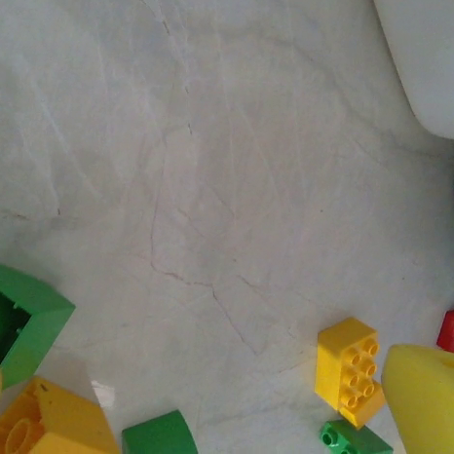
(1) Pushed sideways the short way to the frame's border, which border does the green brick @ x=341, y=436 hit, left or right?
(A) right
(B) left
Solution: A
(2) If only the left half of the picture were blacked out, would the yellow brick @ x=345, y=385 be mostly blacked out too?
(A) no
(B) yes
Solution: A
